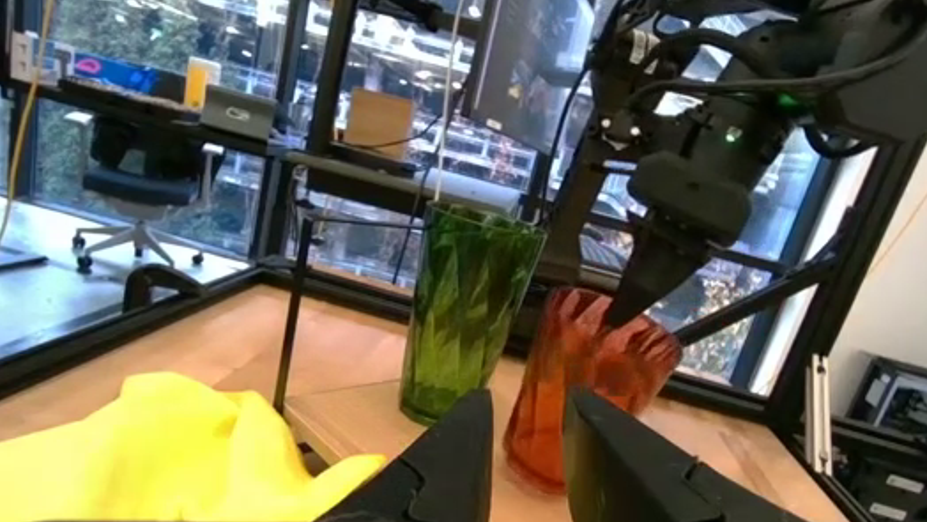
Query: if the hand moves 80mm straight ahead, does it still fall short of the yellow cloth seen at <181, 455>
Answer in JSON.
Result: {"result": true}
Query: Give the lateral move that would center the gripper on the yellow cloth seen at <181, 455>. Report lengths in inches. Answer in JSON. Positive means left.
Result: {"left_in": 7}
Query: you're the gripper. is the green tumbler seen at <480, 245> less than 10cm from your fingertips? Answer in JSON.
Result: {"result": false}
